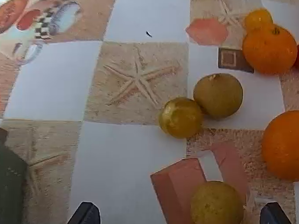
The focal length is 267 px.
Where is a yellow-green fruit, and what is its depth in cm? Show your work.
Location: (216, 208)
Edges: (190, 209), (244, 209)
Span in the image = 244 - 190 = 54 px
Physical span ~ 2.6 cm
Depth = focal length * physical span / span in the image = 267 * 2.6 / 54 = 12.9 cm
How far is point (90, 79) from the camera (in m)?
0.168
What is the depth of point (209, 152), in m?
0.151
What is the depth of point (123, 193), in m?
0.139
